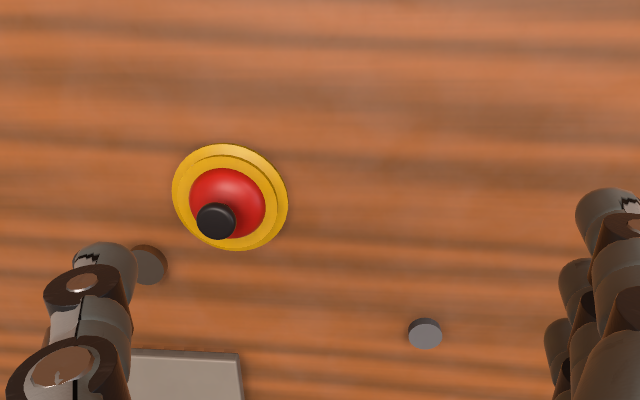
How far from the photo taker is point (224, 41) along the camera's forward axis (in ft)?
1.121

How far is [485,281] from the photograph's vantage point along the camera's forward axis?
1.353ft

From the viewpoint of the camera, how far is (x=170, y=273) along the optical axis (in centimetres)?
44.0

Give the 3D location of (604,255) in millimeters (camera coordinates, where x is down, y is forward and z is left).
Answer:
(10, 83, -53)

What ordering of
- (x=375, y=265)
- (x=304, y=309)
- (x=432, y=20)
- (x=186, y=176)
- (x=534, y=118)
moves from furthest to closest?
(x=304, y=309) > (x=375, y=265) > (x=186, y=176) > (x=534, y=118) > (x=432, y=20)

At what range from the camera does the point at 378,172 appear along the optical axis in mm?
376

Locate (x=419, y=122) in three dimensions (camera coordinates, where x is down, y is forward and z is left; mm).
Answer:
(-61, 355, -79)

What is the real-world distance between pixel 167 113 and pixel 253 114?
0.072 metres

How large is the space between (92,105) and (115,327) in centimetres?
33.2

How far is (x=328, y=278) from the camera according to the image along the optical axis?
0.426 metres

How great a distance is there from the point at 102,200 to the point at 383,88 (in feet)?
0.889

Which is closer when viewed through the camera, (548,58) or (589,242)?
(589,242)

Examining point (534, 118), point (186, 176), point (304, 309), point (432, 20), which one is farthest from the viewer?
point (304, 309)

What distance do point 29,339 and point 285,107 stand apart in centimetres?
39.6

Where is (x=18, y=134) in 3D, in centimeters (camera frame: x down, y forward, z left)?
(-5.7, 39.0, 26.2)

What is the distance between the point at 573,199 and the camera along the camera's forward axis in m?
0.371

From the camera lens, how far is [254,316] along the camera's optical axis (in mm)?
454

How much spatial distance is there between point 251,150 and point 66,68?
0.161m

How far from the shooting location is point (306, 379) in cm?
48.5

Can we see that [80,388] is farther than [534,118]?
No

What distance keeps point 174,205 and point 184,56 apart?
13.0 centimetres

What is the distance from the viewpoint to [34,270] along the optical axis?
1.489 ft

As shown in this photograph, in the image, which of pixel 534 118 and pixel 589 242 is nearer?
pixel 589 242
